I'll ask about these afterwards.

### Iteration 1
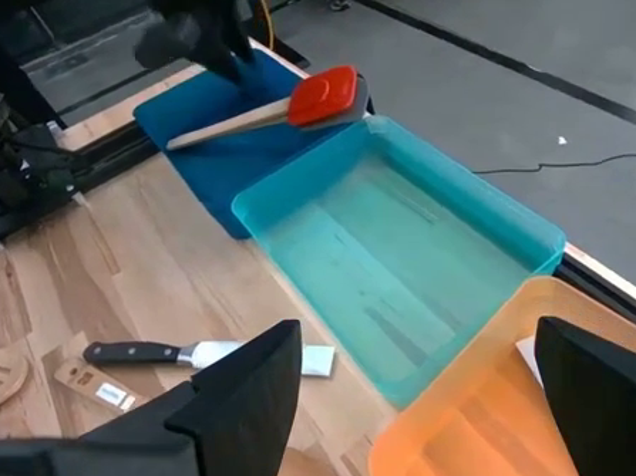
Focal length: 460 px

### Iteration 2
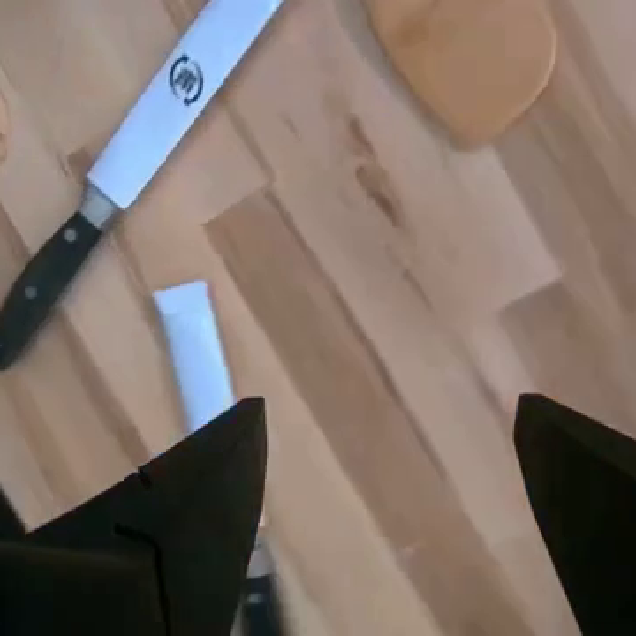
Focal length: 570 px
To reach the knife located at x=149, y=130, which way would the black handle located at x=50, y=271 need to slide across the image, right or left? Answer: right
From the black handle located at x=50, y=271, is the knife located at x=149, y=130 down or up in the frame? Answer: up
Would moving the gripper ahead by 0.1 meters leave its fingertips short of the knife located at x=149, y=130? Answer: yes
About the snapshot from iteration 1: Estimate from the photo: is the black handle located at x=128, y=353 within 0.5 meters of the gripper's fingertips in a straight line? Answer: yes
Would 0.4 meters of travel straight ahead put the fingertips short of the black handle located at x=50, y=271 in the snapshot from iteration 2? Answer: no
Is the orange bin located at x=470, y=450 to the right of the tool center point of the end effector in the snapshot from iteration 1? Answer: yes
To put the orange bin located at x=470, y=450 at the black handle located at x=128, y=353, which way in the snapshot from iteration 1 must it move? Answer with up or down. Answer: up
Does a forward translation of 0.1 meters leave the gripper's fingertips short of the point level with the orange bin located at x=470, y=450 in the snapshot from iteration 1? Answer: yes
